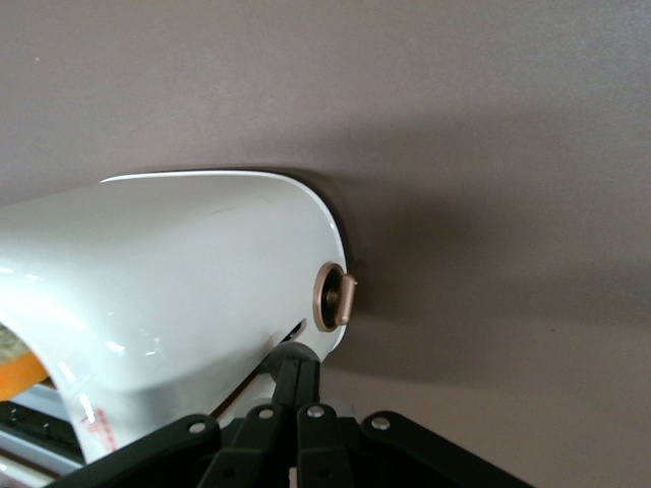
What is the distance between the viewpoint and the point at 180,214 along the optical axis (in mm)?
177

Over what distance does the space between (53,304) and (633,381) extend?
0.913ft

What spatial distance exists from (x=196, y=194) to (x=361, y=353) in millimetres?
160

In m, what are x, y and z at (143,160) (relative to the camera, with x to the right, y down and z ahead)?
(-0.145, -0.066, 0.303)

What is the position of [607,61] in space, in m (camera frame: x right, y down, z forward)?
(0.124, -0.082, 0.174)

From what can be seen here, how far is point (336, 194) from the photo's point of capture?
0.814ft

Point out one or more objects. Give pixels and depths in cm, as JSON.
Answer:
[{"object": "toaster button", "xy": [336, 297], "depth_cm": 22.3}]

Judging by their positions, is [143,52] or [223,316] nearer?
[223,316]

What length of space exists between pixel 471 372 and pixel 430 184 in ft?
0.41

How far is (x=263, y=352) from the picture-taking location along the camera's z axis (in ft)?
0.55

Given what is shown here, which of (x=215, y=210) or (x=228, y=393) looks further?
(x=215, y=210)

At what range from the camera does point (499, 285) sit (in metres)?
0.23

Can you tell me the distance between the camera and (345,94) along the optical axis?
0.739 ft

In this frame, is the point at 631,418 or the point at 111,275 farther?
the point at 631,418

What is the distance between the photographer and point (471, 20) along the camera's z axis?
189 millimetres

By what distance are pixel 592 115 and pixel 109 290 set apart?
0.714ft

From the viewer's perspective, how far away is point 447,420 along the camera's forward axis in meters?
0.27

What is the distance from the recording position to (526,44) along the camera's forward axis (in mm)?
183
